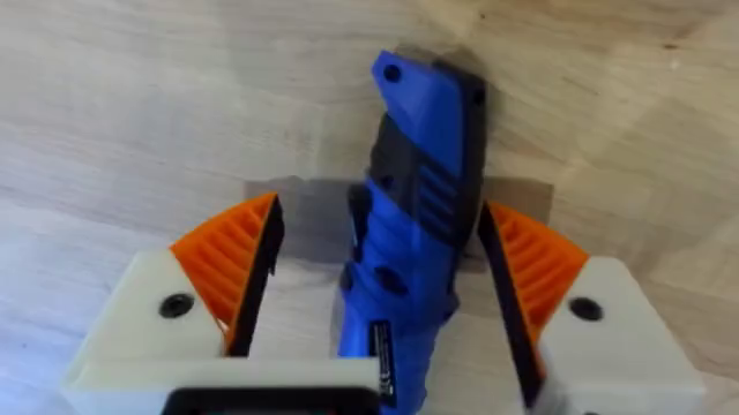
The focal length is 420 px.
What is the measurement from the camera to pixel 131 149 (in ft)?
0.714

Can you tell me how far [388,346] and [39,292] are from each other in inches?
8.70

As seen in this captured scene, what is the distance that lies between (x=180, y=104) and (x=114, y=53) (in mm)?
37

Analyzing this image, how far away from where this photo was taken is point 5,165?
228 millimetres

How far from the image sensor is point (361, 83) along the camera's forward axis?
19.4cm

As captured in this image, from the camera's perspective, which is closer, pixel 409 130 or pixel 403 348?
pixel 409 130

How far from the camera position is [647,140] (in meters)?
0.190

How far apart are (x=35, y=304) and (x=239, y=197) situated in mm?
162

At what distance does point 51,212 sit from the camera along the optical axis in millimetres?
237

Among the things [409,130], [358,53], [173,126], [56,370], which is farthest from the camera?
[56,370]

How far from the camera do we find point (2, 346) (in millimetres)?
279

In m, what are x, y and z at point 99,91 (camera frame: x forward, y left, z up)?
(0.208, 0.135, 0.055)

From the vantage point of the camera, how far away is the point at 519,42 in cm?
18.1

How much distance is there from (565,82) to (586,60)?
0.038 ft

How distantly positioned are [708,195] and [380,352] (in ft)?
0.556

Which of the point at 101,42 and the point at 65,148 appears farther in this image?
the point at 65,148

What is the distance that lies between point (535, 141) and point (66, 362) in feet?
1.051

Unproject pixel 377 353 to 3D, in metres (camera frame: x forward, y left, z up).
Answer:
(0.200, -0.001, -0.072)

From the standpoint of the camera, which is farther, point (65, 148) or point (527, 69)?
point (65, 148)

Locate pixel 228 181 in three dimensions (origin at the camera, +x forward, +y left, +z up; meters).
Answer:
(0.219, 0.076, 0.010)

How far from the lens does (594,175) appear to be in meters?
0.199

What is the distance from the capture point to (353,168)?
0.209m

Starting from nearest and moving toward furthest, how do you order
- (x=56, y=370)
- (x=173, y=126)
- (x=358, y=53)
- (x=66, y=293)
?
(x=358, y=53) < (x=173, y=126) < (x=66, y=293) < (x=56, y=370)
